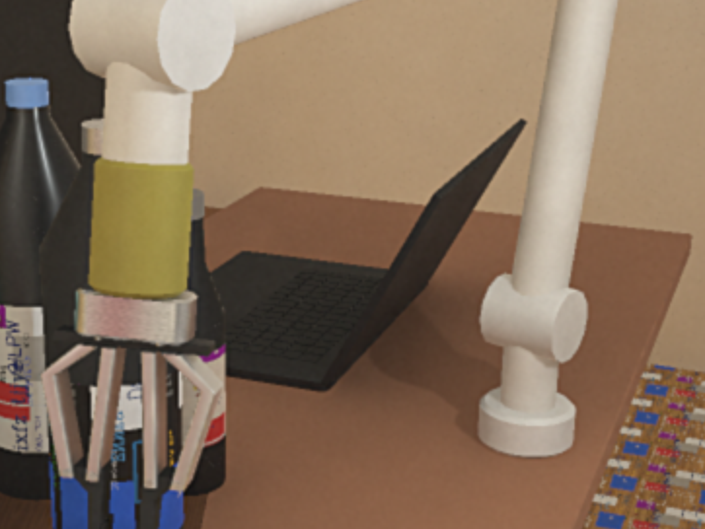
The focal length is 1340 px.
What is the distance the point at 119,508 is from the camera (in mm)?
842

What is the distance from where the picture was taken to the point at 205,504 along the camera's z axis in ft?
3.282

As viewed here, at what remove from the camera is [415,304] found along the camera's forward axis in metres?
1.453

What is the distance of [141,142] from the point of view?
68.7cm

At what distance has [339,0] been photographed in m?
0.792

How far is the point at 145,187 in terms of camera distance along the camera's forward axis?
687mm
